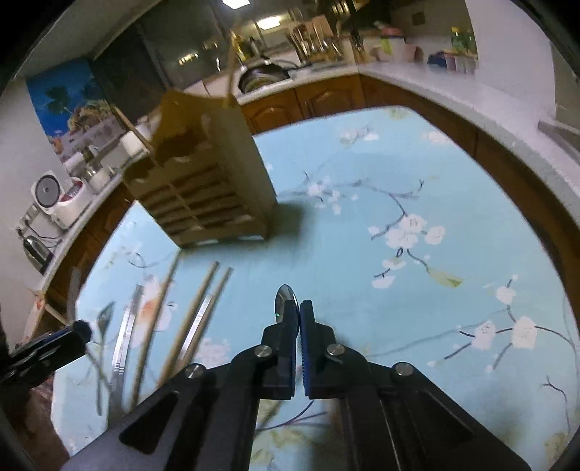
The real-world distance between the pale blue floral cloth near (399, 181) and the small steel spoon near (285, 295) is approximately 190 millimeters.
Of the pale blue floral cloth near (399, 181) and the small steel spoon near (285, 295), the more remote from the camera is the pale blue floral cloth.
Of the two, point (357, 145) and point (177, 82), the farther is point (177, 82).
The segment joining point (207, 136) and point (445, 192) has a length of 238 millimeters.
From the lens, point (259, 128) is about 1130 millimeters away.
